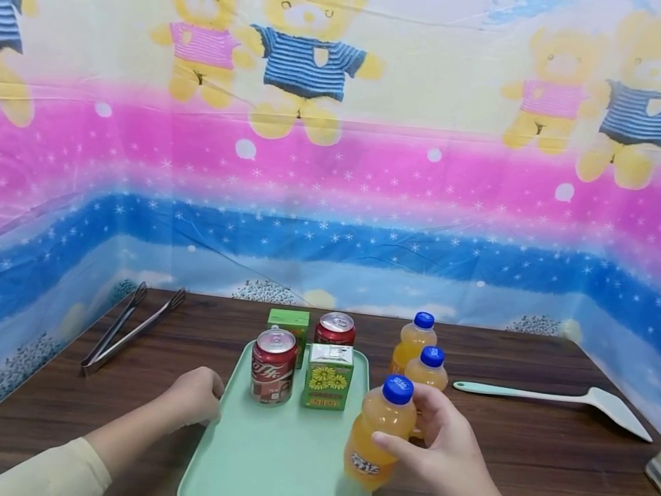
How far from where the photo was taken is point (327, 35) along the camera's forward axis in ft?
1.978

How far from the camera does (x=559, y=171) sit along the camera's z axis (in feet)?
2.168

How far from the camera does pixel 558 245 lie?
0.711 meters

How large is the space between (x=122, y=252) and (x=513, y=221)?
2.743 ft

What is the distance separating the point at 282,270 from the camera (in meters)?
0.758

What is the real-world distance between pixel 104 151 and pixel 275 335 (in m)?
0.506

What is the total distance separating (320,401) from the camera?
512 mm

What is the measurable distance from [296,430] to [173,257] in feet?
1.543

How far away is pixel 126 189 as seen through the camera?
0.711 meters

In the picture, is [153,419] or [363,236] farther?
[363,236]

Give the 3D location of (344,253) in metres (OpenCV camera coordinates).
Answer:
(0.032, 0.013, 0.751)

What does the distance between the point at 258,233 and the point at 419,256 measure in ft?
1.149

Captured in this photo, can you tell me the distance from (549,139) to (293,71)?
19.80 inches

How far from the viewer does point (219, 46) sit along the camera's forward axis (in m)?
0.590

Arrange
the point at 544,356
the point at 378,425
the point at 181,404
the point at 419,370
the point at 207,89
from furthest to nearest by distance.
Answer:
the point at 544,356, the point at 207,89, the point at 419,370, the point at 181,404, the point at 378,425

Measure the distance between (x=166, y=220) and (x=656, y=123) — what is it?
98.1cm

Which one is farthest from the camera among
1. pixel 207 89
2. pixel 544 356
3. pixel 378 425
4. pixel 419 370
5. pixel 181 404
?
pixel 544 356

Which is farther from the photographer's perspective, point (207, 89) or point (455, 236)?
point (455, 236)

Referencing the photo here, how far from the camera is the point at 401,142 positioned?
671 mm

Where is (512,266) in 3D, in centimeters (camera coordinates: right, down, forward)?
(39.6, 4.4, 73.1)

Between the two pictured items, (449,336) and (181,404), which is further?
(449,336)

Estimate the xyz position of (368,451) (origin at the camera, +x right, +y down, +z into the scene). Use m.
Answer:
(0.040, 0.236, 0.356)

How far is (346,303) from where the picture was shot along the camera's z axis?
777 mm
